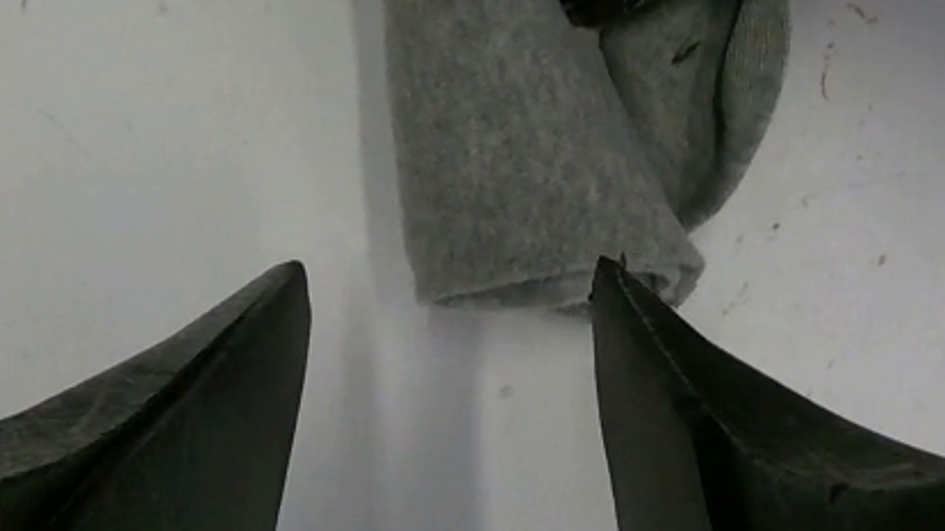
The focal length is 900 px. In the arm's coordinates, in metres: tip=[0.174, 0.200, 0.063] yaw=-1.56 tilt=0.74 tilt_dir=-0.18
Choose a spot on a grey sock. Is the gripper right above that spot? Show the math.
Grey sock: pixel (543, 167)
Where the gripper would land: (429, 249)
Gap right in the picture: about 0.020 m
Gap up in the picture: about 0.017 m
Picture right, in the arm's axes = (cos(yaw), sin(yaw)) = (cos(-1.56), sin(-1.56)) = (0.011, -1.000)
Picture up, in the arm's axes = (-sin(yaw), cos(yaw)) = (1.000, 0.011)
Move = gap right * picture right + gap up * picture up = 0.020 * (0.011, -1.000) + 0.017 * (1.000, 0.011) = (0.017, -0.020) m
Target = tip + move = (0.174, 0.200) + (0.017, -0.020) = (0.191, 0.180) m
Distance to move = sqrt(0.017^2 + (-0.020)^2) = 0.026 m
Lined up (within 0.02 m)? 0.026 >= 0.02, so no
